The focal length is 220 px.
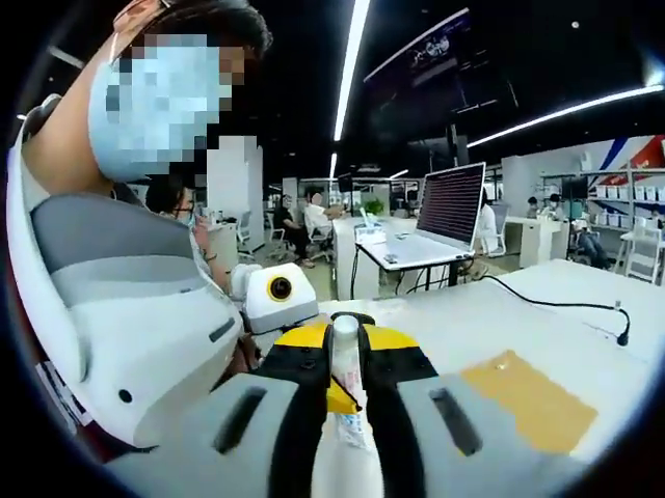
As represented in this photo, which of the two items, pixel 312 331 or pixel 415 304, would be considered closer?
pixel 312 331

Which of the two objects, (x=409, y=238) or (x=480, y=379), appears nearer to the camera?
(x=480, y=379)

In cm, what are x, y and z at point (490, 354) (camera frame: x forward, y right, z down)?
(27.1, 26.0, 21.0)

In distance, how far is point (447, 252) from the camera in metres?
0.55

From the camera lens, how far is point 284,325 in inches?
7.83

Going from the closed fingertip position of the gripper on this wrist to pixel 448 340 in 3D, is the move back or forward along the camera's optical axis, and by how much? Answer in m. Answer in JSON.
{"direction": "forward", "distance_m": 0.216}

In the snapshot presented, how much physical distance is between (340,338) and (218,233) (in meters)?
3.43

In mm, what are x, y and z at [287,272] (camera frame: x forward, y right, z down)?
(217, -55, 40)

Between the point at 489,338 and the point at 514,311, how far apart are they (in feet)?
0.50

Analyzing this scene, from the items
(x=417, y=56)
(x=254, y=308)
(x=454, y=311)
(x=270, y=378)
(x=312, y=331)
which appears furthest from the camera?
(x=417, y=56)

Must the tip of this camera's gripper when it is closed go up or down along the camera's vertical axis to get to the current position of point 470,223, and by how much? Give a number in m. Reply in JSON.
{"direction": "up", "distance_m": 0.083}

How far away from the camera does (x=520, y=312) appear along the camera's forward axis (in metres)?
0.37

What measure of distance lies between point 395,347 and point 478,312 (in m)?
0.48

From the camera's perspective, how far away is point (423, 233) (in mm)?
792

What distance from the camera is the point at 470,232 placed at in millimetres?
528

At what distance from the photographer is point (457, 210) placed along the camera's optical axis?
60.0 centimetres

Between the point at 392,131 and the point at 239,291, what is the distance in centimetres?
79.5

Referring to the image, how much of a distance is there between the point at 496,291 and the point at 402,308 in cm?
31.8

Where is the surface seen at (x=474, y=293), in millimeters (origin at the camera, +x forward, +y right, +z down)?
(538, 388, 174)

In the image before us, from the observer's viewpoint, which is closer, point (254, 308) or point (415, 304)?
point (254, 308)

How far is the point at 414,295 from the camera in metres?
0.58

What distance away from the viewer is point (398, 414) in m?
0.05

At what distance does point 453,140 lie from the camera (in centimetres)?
66.5

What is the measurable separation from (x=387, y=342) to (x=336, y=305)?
0.47 meters

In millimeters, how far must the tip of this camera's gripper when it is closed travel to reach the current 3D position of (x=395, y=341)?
41

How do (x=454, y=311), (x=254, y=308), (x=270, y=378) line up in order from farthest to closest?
(x=454, y=311), (x=254, y=308), (x=270, y=378)

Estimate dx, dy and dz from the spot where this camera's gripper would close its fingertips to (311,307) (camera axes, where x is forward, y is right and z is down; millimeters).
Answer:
(81, -41, 19)
